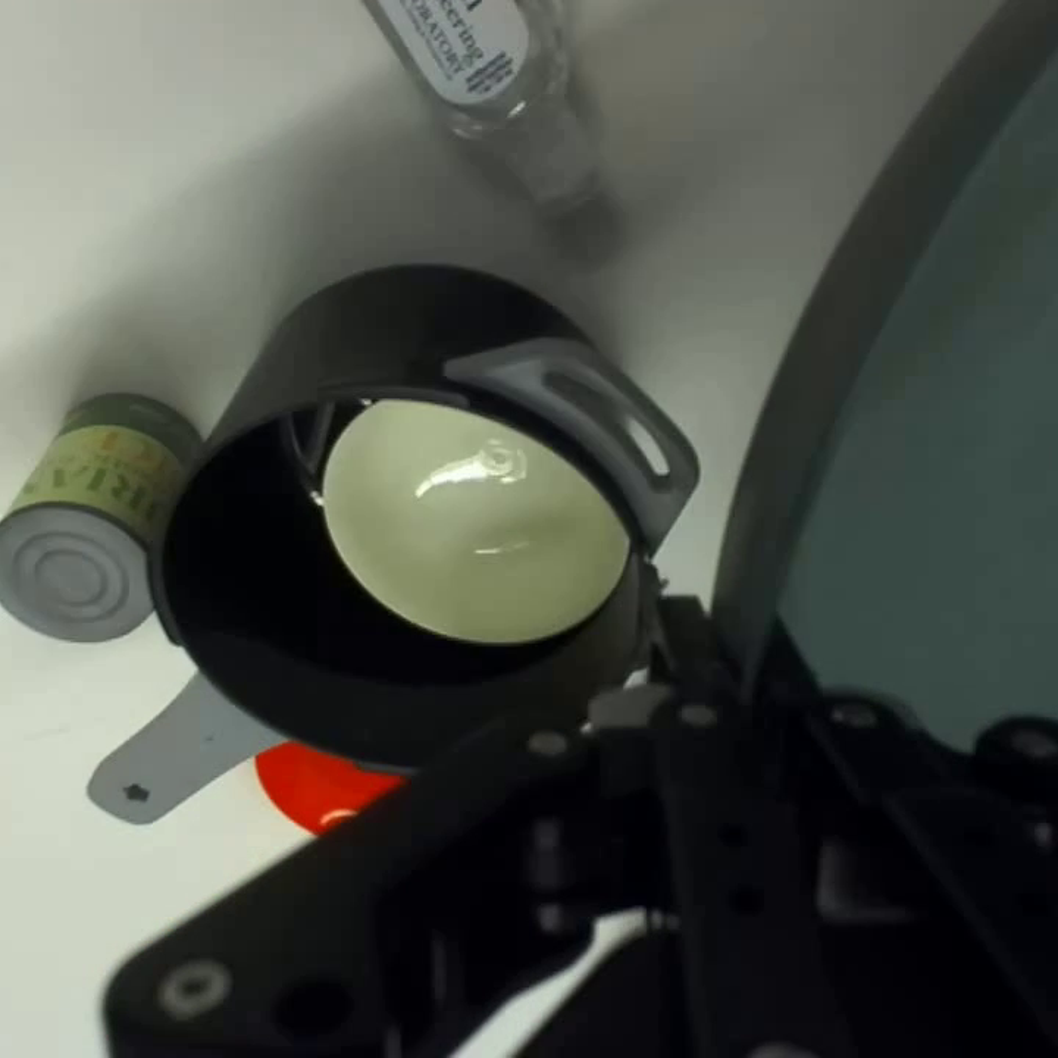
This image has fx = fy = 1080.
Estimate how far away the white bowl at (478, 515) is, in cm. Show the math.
Physical size ≈ 8.4 cm
Opposite edges: (328, 459), (607, 598)
Size in pixels = √((607 − 328)² + (598 − 459)²) = 312 px
Distance from the camera = focal length × physical size / size in pixels = 1080 × 8.4 / 312 = 29.1 cm
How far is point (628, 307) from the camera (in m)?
0.302
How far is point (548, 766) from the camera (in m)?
0.116
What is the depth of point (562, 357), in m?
0.216
